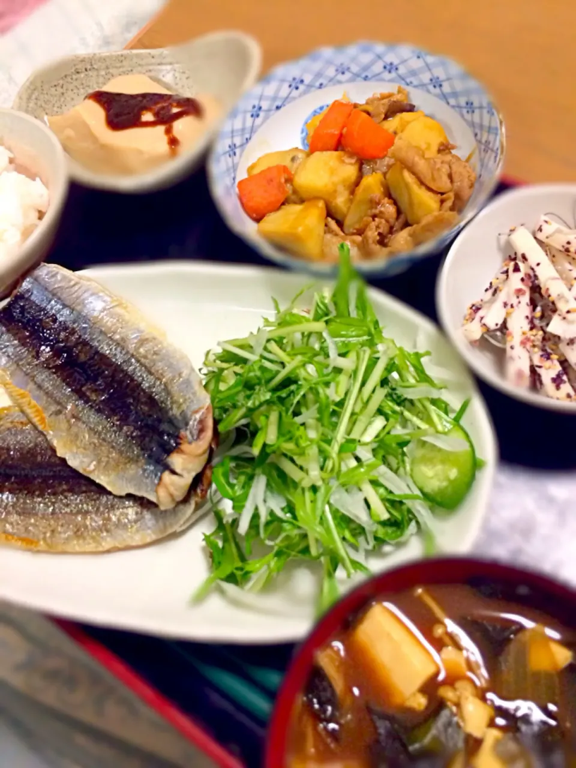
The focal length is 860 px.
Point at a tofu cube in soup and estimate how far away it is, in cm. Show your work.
Position in the image: (392, 655)
Edge pixels: (365, 614), (416, 693)
Size in pixels = √((416 − 365)² + (693 − 614)²) = 94 px
True size ≈ 3.1 cm
Distance from the camera = focal length × true size ÷ size in pixels = 860 × 3.1 ÷ 94 = 28.4 cm
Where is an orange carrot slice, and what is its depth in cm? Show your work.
Position in the image: (264, 191)
Edge pixels: (244, 210), (288, 168)
Size in pixels = √((288 − 244)² + (210 − 168)²) = 61 px
True size ≈ 2.6 cm
Distance from the camera = focal length × true size ÷ size in pixels = 860 × 2.6 ÷ 61 = 36.7 cm
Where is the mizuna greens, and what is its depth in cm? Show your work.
Position in the image: (328, 441)
Edge pixels: (321, 608), (346, 248)
Size in pixels = √((346 − 321)² + (608 − 248)²) = 361 px
True size ≈ 14.8 cm
Distance from the camera = focal length × true size ÷ size in pixels = 860 × 14.8 ÷ 361 = 35.3 cm
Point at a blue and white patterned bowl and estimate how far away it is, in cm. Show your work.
Position in the image: (359, 81)
Edge pixels: (210, 155), (493, 107)
Size in pixels = √((493 − 210)² + (155 − 107)²) = 287 px
True size ≈ 12.5 cm
Distance from the camera = focal length × true size ÷ size in pixels = 860 × 12.5 ÷ 287 = 37.5 cm
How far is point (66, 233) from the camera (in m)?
0.40
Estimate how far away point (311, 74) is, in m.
0.38
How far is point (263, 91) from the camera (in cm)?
37.4
